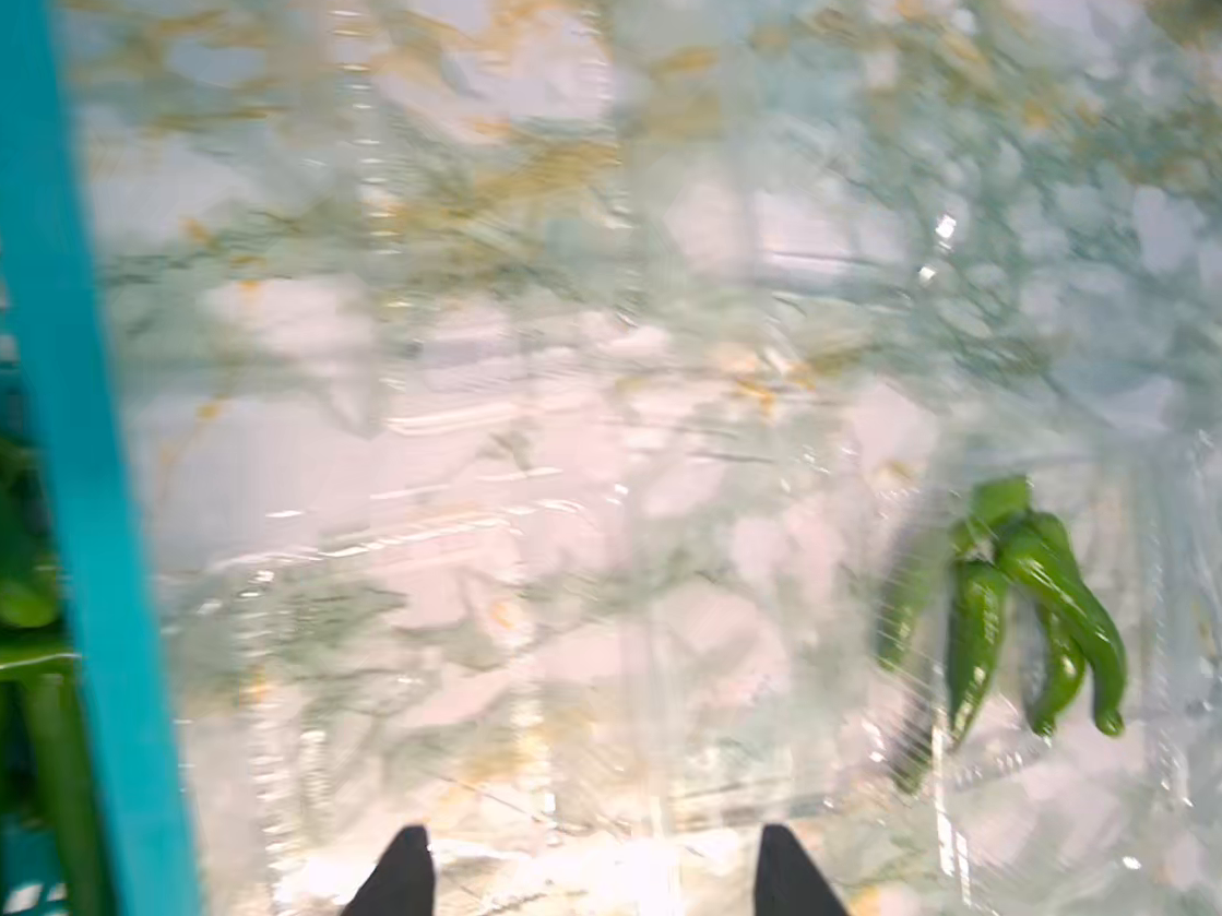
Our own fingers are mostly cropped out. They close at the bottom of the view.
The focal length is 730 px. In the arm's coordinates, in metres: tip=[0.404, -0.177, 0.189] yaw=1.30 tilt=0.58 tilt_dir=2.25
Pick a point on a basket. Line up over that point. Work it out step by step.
Basket: pixel (106, 474)
Going straight down, the gripper lands at: (397, 605)
Gap right in the image ~ -0.067 m
Gap up in the image ~ 0.047 m
Image right, in the arm's axes = (cos(yaw), sin(yaw)) = (cos(1.30), sin(1.30)) = (0.267, 0.964)
Image up, in the arm's axes = (-sin(yaw), cos(yaw)) = (-0.964, 0.267)
Move = gap right * image right + gap up * image up = -0.067 * (0.267, 0.964) + 0.047 * (-0.964, 0.267) = (-0.063, -0.052) m
New position = tip + move = (0.404, -0.177) + (-0.063, -0.052) = (0.341, -0.229) m
Distance to move = sqrt((-0.063)**2 + (-0.052)**2) = 0.082 m
Lined up before moving (within 0.02 m)? 0.082 >= 0.02, so no
